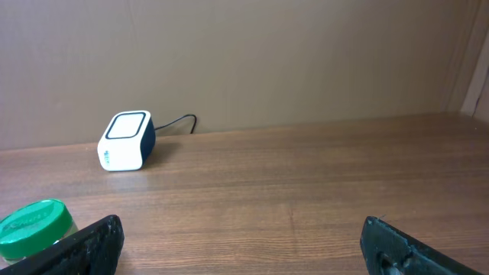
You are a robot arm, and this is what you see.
Checking alignment with the jar seen at (34,228): does the arm go left or right?
Left
How far should the fingers shift up or down, in the wrist frame, to be in line with the jar seen at (34,228)?
4.6 in down
Forward distance along the gripper's pointing direction, fingertips to the jar seen at (34,228)?
4.5 in
